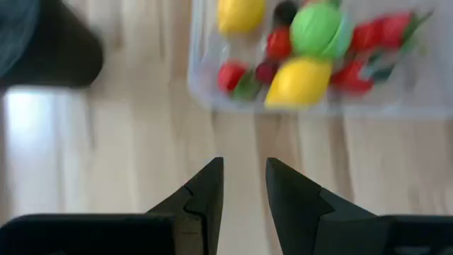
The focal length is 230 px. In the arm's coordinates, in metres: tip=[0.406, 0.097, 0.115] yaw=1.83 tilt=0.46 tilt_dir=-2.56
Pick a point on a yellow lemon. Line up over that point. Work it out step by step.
Yellow lemon: at (299, 86)
Where the gripper would land: (258, 158)
Error right in the image ≈ 0.036 m
Error up in the image ≈ 0.061 m
Image right, in the arm's axes = (cos(yaw), sin(yaw)) = (cos(1.83), sin(1.83)) = (-0.256, 0.967)
Image up, in the arm's axes = (-sin(yaw), cos(yaw)) = (-0.967, -0.256)
Move = error right · image right + error up · image up = 0.036 · (-0.256, 0.967) + 0.061 · (-0.967, -0.256) = (-0.068, 0.019) m
Target = tip + move = (0.406, 0.097) + (-0.068, 0.019) = (0.338, 0.116) m
Distance to move = √((-0.068)² + 0.019²) = 0.071 m
Lined up before the move (within 0.02 m)? 0.071 ≥ 0.02, so no
